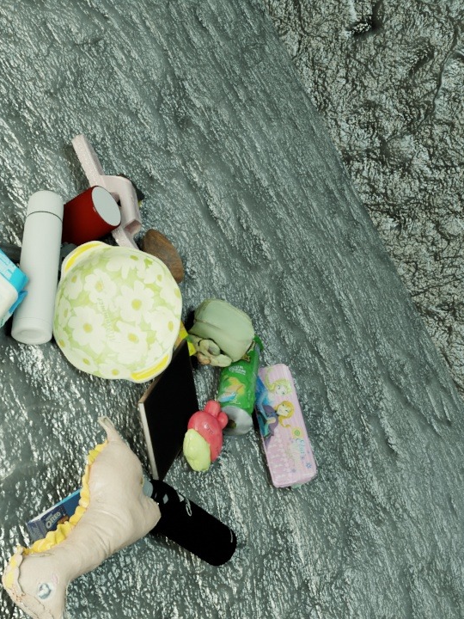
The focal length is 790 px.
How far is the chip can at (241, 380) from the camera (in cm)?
142.8
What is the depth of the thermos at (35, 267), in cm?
107.5
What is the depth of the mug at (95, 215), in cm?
123.4
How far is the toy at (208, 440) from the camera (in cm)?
127.5
